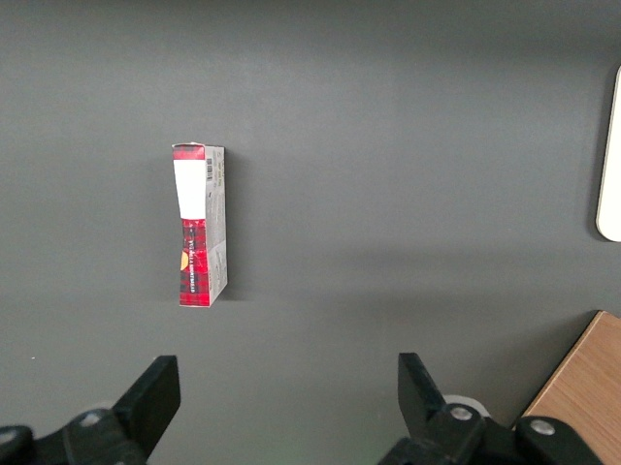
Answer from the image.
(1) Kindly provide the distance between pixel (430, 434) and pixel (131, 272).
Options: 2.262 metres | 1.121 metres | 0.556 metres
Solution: 0.556 metres
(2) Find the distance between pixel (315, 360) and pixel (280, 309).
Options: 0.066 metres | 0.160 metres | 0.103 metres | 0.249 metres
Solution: 0.103 metres
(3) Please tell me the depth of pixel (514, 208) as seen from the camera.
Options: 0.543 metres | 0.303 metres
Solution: 0.543 metres
